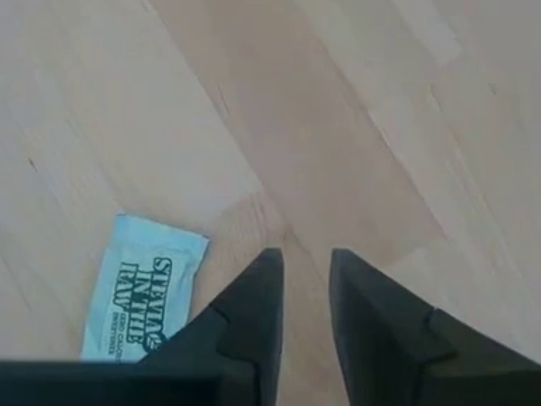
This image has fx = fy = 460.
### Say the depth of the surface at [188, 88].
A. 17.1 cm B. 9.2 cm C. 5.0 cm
A. 17.1 cm

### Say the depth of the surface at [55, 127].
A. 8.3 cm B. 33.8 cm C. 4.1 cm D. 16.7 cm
D. 16.7 cm

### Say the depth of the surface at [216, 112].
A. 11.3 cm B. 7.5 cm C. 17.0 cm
C. 17.0 cm

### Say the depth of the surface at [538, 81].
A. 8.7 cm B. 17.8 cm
B. 17.8 cm

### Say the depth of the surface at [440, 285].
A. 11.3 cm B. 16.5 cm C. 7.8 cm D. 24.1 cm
B. 16.5 cm

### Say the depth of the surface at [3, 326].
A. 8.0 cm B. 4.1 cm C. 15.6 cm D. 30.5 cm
C. 15.6 cm

